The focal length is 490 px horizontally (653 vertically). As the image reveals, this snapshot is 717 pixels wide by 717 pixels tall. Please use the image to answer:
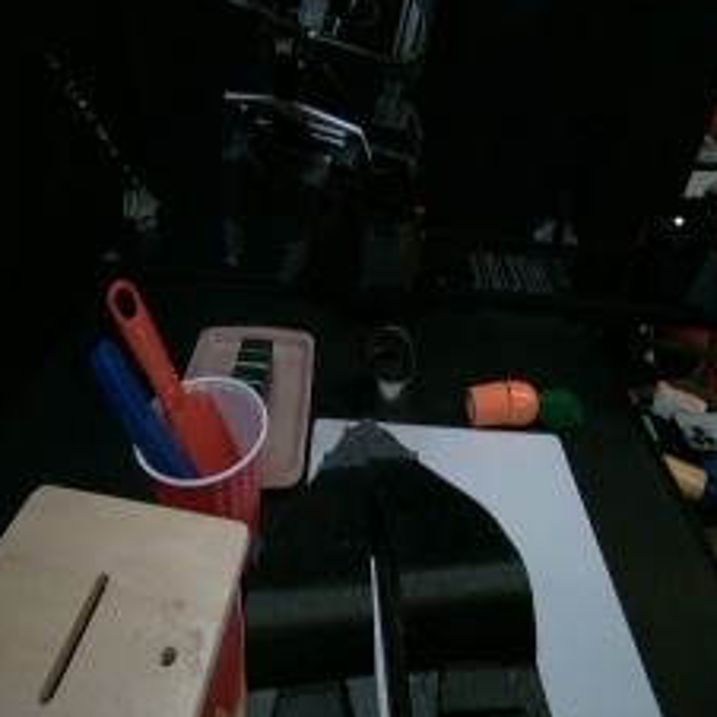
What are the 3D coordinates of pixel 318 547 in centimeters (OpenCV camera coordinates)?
(-0.8, 2.7, 9.2)

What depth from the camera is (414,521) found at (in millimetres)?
93

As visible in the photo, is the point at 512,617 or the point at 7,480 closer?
the point at 512,617

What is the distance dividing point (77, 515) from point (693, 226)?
0.842 metres

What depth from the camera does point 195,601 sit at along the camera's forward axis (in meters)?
0.263

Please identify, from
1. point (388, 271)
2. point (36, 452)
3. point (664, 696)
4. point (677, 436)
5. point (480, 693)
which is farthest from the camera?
point (677, 436)

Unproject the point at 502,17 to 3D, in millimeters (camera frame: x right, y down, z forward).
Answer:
(206, -366, 708)

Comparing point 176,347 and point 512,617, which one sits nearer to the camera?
point 512,617

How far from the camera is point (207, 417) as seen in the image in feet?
1.279

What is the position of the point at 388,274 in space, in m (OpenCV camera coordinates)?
(0.040, -0.085, 0.664)

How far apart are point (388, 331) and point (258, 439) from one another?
0.715ft

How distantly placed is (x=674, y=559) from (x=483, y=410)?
7.60 inches

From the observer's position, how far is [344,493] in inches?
4.24

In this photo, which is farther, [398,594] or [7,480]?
[7,480]

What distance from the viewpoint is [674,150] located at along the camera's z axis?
2.484 feet

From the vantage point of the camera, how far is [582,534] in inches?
17.21

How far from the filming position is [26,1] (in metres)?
0.581

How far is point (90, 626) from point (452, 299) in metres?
0.547

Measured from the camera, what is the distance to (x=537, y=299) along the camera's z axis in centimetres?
70.1

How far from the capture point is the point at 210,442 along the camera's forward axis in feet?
1.283

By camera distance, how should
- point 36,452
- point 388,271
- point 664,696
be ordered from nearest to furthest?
point 664,696
point 36,452
point 388,271

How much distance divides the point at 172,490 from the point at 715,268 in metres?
0.744

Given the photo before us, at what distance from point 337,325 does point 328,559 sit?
55.9 centimetres
